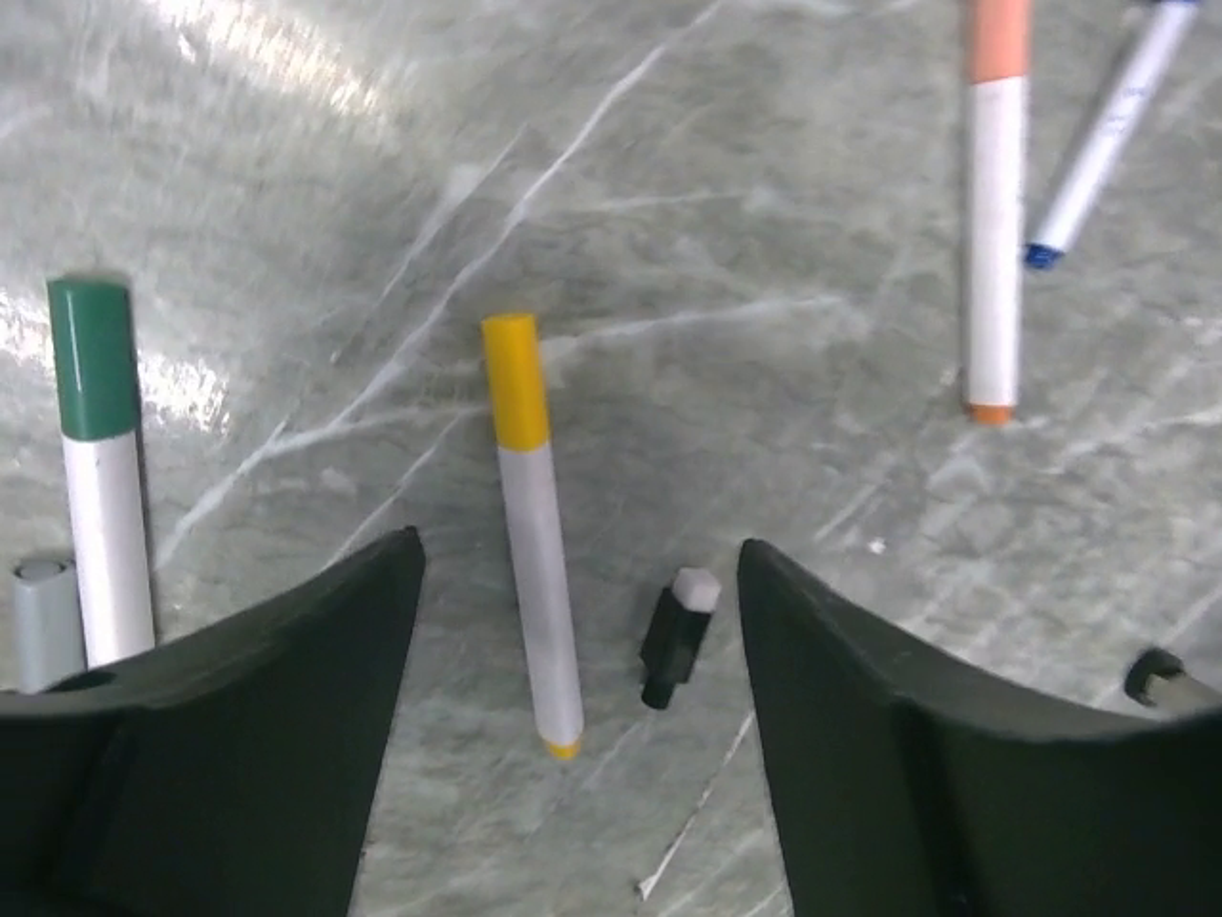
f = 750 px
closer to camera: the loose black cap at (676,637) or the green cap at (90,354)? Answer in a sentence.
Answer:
The green cap is closer.
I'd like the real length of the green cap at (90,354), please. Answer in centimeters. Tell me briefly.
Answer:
Approximately 3.2 cm.
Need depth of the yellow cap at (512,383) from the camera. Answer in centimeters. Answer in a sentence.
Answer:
The yellow cap at (512,383) sits about 17.1 cm away.
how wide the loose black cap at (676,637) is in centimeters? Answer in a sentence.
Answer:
That'd be about 1.5 cm.
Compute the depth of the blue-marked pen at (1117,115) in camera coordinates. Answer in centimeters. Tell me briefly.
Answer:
About 19.8 cm from the camera.
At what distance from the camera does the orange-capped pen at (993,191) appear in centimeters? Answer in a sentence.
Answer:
That's 19.5 cm.
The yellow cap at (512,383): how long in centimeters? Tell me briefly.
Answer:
About 3.2 cm, I think.
